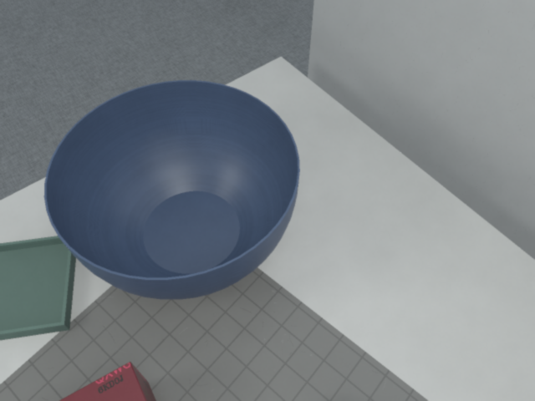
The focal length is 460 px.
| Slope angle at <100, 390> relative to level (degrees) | 0 |
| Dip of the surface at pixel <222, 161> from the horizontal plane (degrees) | 46 |
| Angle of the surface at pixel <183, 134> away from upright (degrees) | 30 |
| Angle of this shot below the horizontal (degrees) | 55 |
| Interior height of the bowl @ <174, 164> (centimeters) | 11.4 |
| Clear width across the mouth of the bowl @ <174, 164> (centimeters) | 22.4 |
